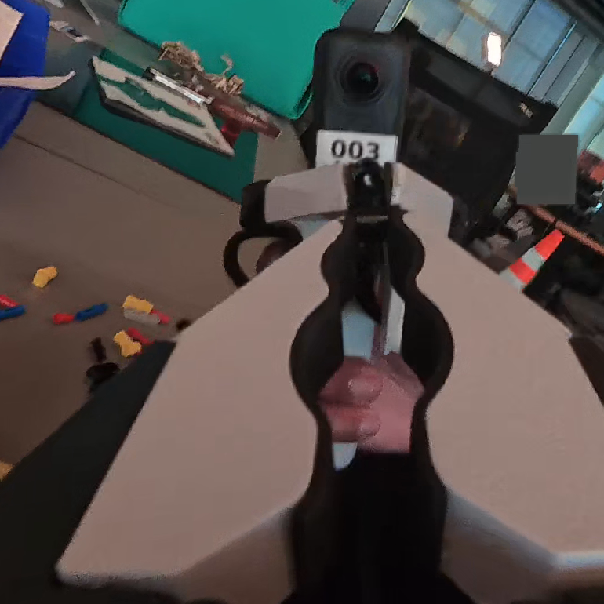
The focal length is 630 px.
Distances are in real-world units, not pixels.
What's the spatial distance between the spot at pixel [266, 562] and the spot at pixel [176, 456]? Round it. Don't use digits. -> Two centimetres.
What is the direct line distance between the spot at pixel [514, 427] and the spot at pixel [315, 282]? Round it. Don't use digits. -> Four centimetres.
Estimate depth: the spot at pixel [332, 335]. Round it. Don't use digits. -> Ten centimetres.
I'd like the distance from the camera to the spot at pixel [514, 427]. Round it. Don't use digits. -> Eight centimetres.
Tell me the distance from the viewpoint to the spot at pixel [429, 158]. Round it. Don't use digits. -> One hundred twenty-nine centimetres.
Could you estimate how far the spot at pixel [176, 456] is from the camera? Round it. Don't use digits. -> Eight centimetres.
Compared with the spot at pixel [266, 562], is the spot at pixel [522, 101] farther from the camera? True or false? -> True.
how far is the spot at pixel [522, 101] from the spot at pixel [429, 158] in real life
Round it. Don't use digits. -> Twenty-two centimetres.
